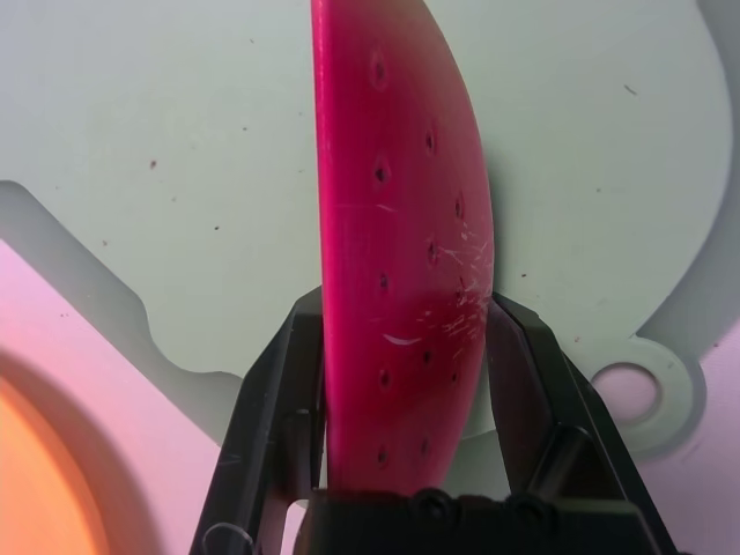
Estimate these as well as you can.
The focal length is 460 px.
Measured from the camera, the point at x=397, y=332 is 9.1 cm away.
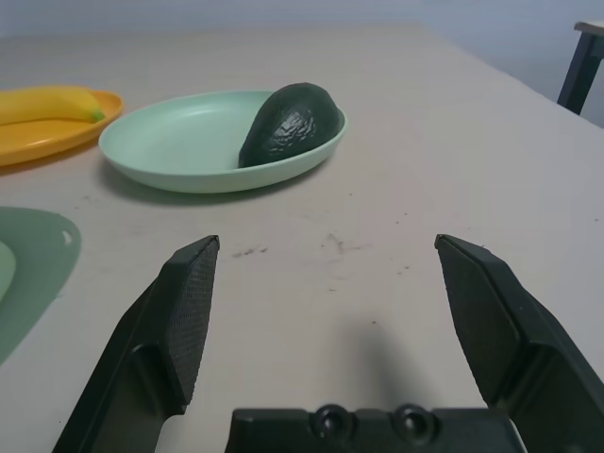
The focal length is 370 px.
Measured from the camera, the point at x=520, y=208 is 23.6 cm away.
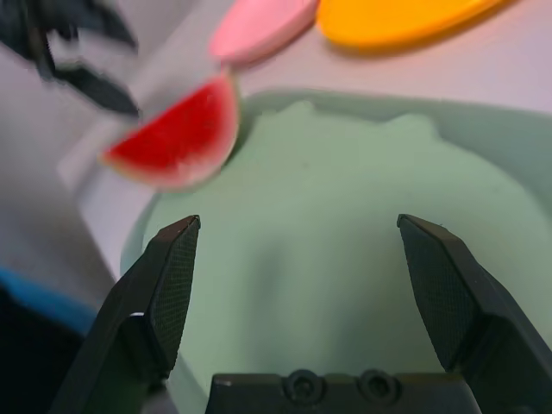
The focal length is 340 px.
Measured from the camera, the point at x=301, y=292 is 17.8 cm away.
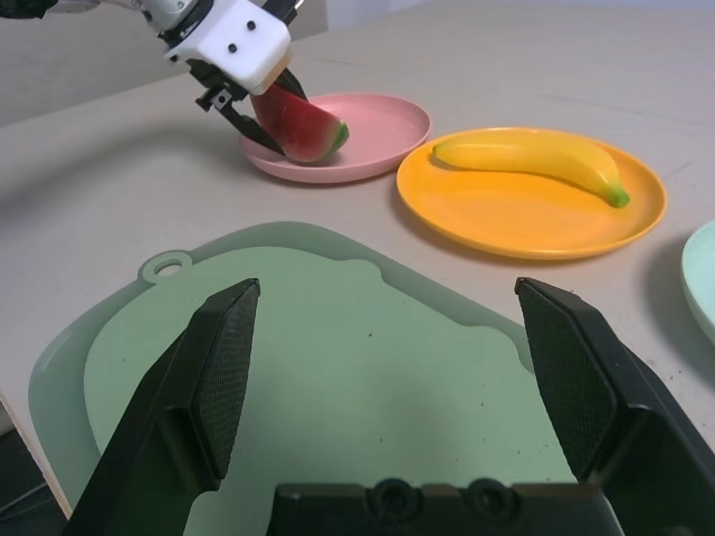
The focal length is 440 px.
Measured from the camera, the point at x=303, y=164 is 42.1 cm away.
